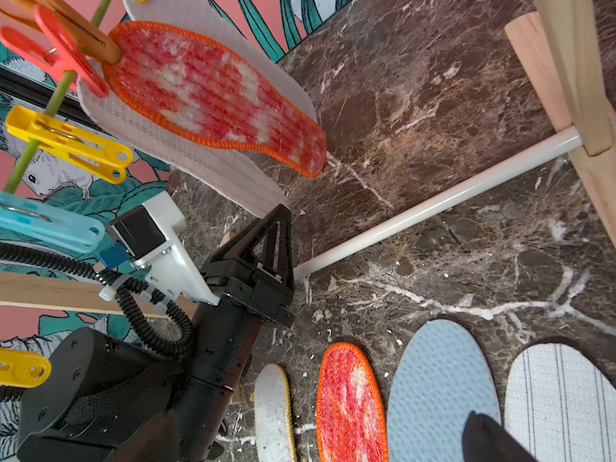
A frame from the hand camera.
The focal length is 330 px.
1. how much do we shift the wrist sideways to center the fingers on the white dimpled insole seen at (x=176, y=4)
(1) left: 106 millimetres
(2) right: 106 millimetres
1
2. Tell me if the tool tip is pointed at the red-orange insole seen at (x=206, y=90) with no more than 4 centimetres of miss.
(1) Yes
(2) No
2
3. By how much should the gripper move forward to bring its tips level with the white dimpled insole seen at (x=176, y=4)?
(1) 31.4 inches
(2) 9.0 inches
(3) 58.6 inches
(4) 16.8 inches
2
